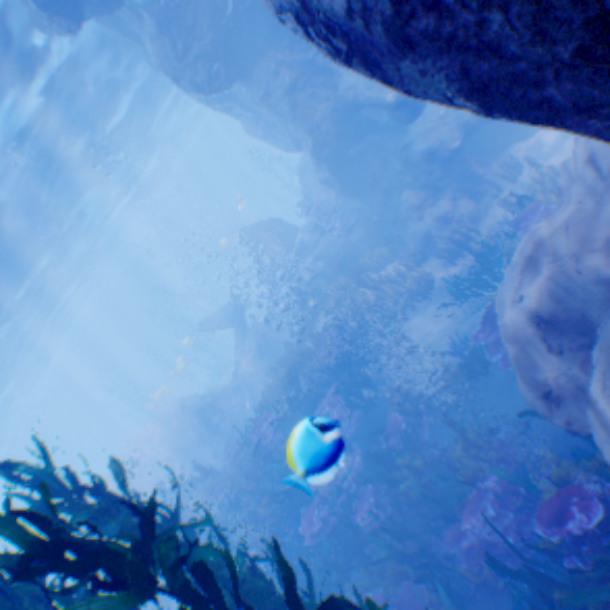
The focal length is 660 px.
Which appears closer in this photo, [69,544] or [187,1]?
[69,544]

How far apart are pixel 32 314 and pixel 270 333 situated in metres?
16.3

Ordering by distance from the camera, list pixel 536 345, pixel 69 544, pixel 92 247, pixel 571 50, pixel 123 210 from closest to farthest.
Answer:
pixel 571 50 < pixel 69 544 < pixel 536 345 < pixel 92 247 < pixel 123 210

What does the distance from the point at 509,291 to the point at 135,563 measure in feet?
17.9

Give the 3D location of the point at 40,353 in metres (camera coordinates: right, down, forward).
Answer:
(-20.12, 3.69, 49.14)

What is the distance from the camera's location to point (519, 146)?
19.1 meters

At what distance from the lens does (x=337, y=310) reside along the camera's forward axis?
21624 millimetres

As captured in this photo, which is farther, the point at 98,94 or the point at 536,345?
the point at 98,94

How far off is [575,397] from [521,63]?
14.8 ft

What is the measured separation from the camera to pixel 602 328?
526 cm

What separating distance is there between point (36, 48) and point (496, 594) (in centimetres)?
1642

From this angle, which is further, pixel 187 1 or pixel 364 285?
pixel 364 285

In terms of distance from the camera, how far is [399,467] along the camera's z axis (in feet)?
44.6

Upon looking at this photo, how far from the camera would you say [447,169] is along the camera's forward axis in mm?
18771

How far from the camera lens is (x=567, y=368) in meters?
7.17

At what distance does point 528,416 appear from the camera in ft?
38.0

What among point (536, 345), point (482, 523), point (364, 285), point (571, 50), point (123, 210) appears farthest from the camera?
point (123, 210)

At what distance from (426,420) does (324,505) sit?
2.96 metres

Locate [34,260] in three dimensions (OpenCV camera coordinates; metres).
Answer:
(-12.74, -2.10, 30.31)

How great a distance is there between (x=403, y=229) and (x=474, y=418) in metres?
10.5

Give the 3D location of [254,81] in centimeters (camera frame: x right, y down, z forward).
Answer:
(-160, -687, 2025)

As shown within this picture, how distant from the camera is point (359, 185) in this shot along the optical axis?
22.5 meters

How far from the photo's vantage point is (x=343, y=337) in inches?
724
